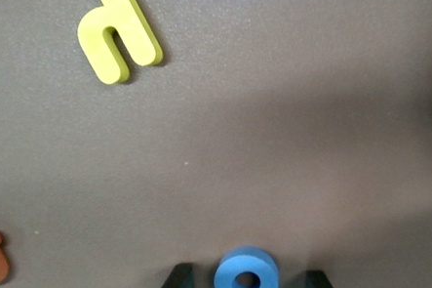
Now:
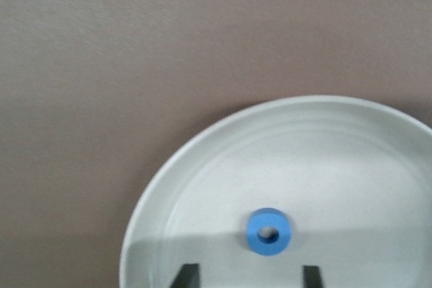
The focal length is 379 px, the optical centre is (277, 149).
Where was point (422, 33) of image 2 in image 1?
out of view
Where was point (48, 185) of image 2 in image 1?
out of view
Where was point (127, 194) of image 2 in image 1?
out of view
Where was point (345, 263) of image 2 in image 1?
out of view
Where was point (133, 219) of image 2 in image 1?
out of view
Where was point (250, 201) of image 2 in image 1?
out of view
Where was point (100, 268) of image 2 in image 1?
[428, 111]
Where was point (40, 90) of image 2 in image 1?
out of view
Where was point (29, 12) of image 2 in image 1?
out of view
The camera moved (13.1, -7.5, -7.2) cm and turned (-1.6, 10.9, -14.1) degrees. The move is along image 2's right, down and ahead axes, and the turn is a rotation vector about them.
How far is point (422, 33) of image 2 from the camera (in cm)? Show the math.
Match in image 1: out of view, so can't triangulate
Estimated depth ≈ 19.6 cm
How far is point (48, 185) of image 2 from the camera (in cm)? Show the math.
Match in image 1: out of view, so can't triangulate
Estimated depth ≈ 20.1 cm
